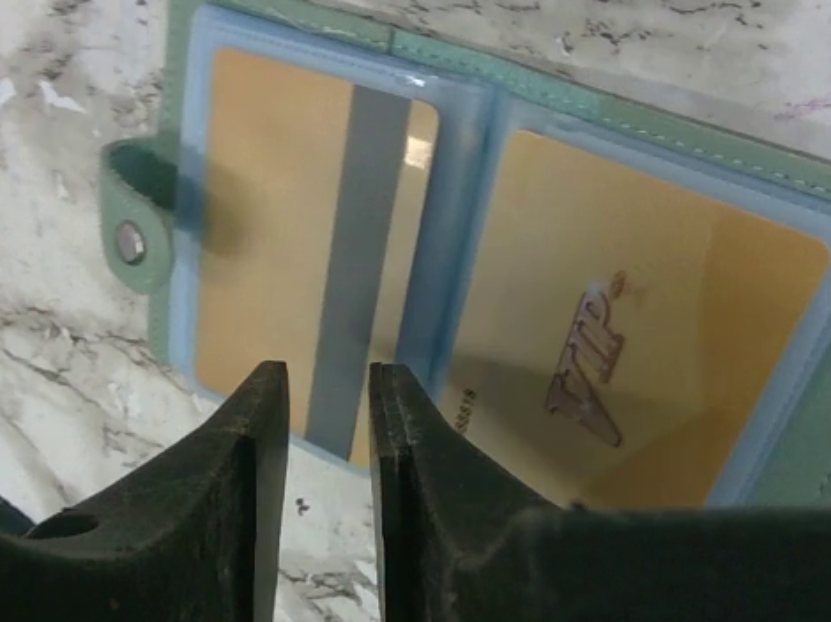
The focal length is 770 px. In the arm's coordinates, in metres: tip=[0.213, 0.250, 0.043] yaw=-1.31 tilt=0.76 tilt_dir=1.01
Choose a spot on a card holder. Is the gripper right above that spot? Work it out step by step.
Card holder: at (628, 276)
Going straight down, the gripper lands at: (379, 343)
Offset right in the picture ≈ 0.050 m
Offset up in the picture ≈ 0.025 m
Picture right, in the arm's axes = (cos(yaw), sin(yaw)) = (cos(-1.31), sin(-1.31)) = (0.258, -0.966)
Picture up, in the arm's axes = (-sin(yaw), cos(yaw)) = (0.966, 0.258)
Move = offset right * picture right + offset up * picture up = 0.050 * (0.258, -0.966) + 0.025 * (0.966, 0.258) = (0.037, -0.042) m
Target = tip + move = (0.213, 0.250) + (0.037, -0.042) = (0.250, 0.208) m
Length of the move = sqrt(0.037^2 + (-0.042)^2) = 0.056 m
Lined up (within 0.02 m)? 0.056 >= 0.02, so no
